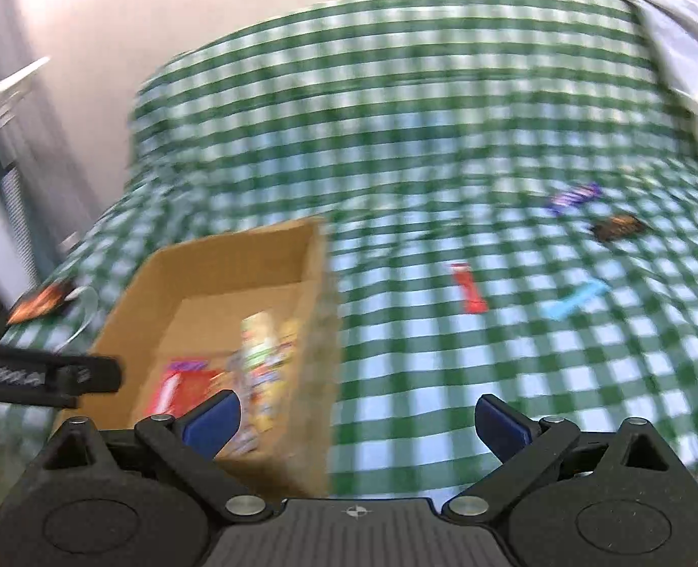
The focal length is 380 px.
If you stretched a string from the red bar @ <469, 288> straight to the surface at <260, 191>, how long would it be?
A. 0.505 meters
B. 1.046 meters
A
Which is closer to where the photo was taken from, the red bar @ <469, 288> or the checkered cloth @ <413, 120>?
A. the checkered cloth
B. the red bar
B
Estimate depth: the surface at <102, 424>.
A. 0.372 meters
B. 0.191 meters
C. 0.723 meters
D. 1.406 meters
A
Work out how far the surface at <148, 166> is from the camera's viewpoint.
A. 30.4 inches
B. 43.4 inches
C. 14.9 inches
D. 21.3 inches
A
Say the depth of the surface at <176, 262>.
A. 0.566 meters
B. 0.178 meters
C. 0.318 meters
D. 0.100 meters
A
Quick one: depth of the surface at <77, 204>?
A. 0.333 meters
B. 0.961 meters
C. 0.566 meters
B
